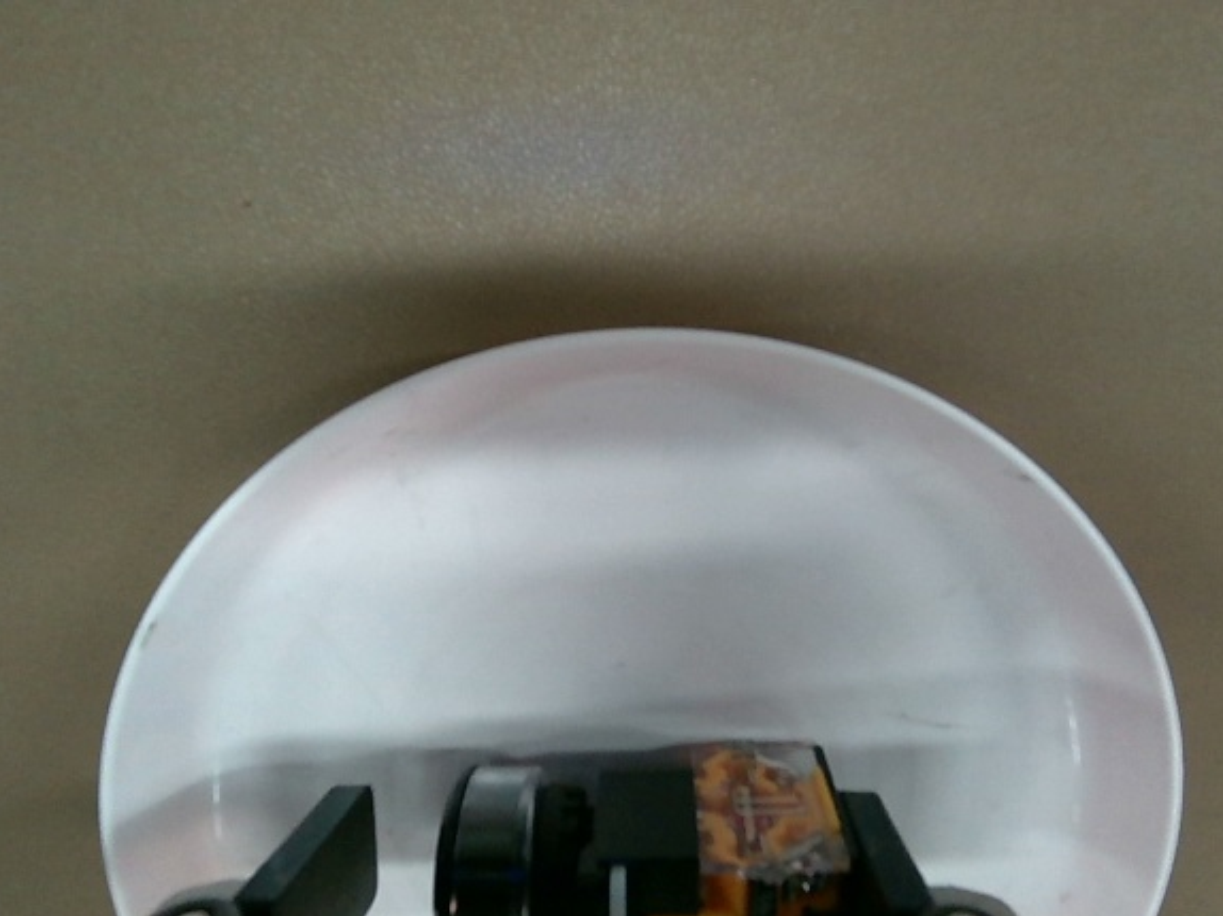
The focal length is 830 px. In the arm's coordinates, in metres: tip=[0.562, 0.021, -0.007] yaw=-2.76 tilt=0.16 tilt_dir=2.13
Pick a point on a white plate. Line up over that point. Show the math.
White plate: pixel (612, 537)
Spot straight below the gripper: (613, 814)
Offset right in the picture ~ 0.002 m
Offset up in the picture ~ 0.059 m
Picture right, in the arm's axes = (cos(yaw), sin(yaw)) = (cos(-2.76), sin(-2.76)) = (-0.928, -0.372)
Picture up, in the arm's axes = (-sin(yaw), cos(yaw)) = (0.372, -0.928)
Move = offset right * picture right + offset up * picture up = 0.002 * (-0.928, -0.372) + 0.059 * (0.372, -0.928) = (0.020, -0.055) m
New position = tip + move = (0.562, 0.021) + (0.020, -0.055) = (0.582, -0.034) m
Length of the move = sqrt(0.020**2 + (-0.055)**2) = 0.059 m
Lined up already (within 0.02 m)? 0.059 >= 0.02, so no
